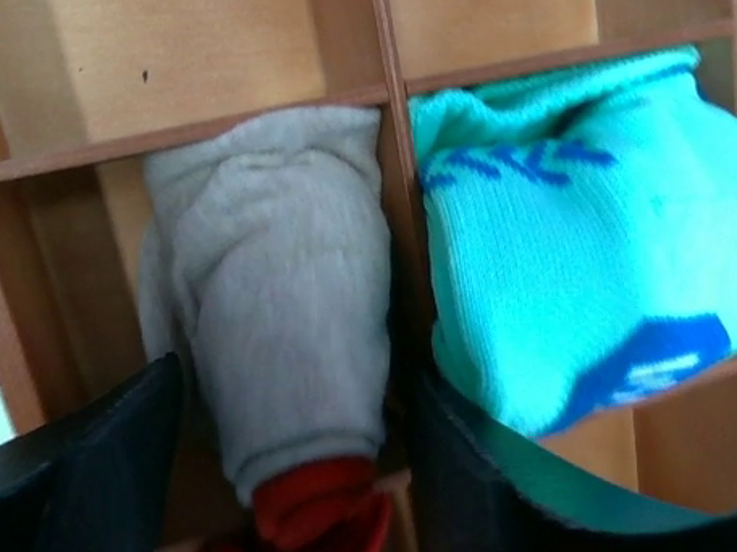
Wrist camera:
Give me the depth of pixel (x=136, y=304). Answer in a sentence.
The camera's distance to pixel (x=136, y=304) comes out to 0.162 m.
How far away from the viewer does pixel (x=485, y=543) sit? Answer in a sentence.
The camera sees pixel (x=485, y=543) at a depth of 0.079 m.
From this vantage point, how far off is pixel (x=695, y=91)? Answer in a sentence.
Judging by eye, pixel (x=695, y=91) is 0.155 m from the camera.
Is pixel (x=547, y=425) at a shallower depth than pixel (x=290, y=36)? (yes/no)
Yes
